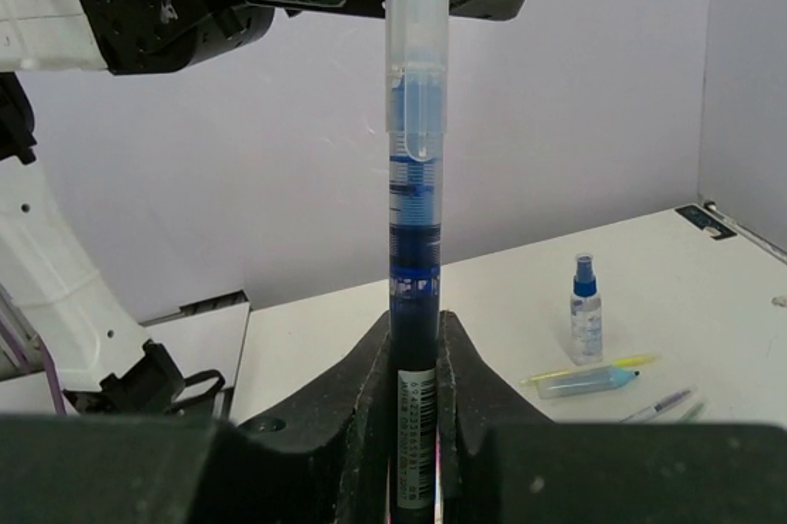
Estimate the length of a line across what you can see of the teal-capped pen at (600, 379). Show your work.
Real size ≈ 10.3 cm
Edge pixels: (538, 388), (638, 374)
Apparent size = √((638 - 538)² + (388 - 374)²) = 101 px
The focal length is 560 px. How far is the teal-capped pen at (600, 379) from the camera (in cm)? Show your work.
Distance = focal length · real size / apparent size = 560 · 10.3 / 101 = 57.1 cm
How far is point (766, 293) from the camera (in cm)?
65.2
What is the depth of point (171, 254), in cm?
78.9
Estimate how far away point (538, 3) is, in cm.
72.2
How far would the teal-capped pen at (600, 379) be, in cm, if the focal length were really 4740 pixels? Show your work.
Distance = focal length · real size / apparent size = 4740 · 10.3 / 101 = 483.4 cm
